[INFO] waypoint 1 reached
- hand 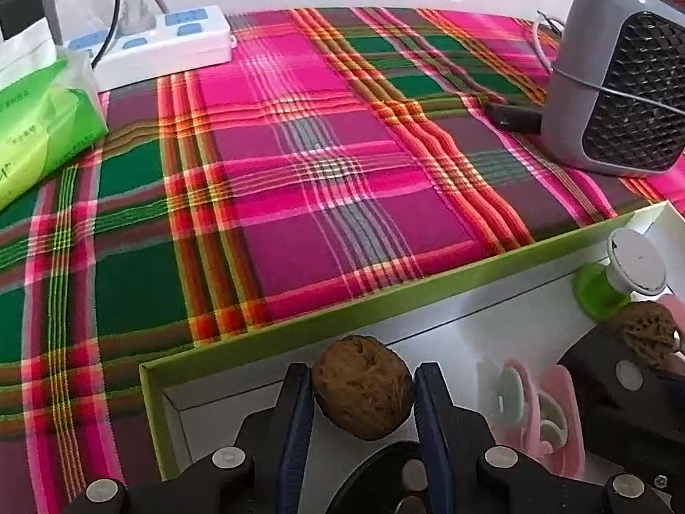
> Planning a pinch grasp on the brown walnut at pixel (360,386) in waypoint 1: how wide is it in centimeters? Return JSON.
{"answer_cm": 3.0}
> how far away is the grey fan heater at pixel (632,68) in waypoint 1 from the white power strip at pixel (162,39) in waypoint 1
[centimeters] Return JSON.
{"answer_cm": 29.7}
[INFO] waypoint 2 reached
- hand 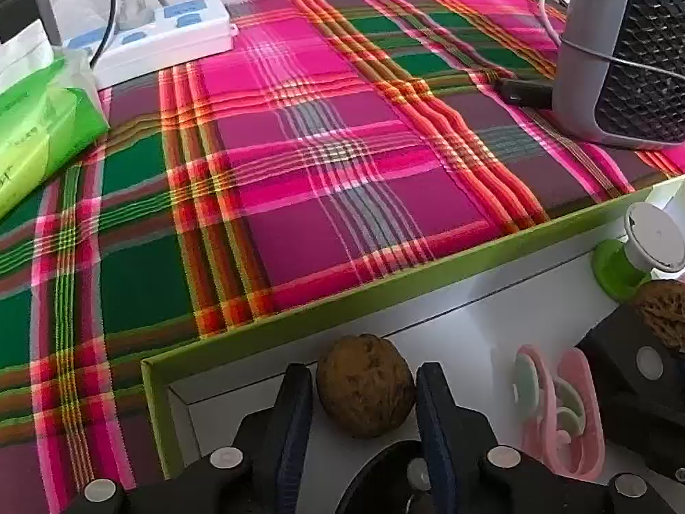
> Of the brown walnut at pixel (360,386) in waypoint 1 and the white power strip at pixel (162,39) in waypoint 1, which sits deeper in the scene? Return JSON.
{"answer": "white power strip"}
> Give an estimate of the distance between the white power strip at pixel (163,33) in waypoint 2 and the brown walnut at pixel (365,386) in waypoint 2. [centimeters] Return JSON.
{"answer_cm": 26.8}
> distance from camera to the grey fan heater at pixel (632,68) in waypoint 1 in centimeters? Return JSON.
{"answer_cm": 17.8}
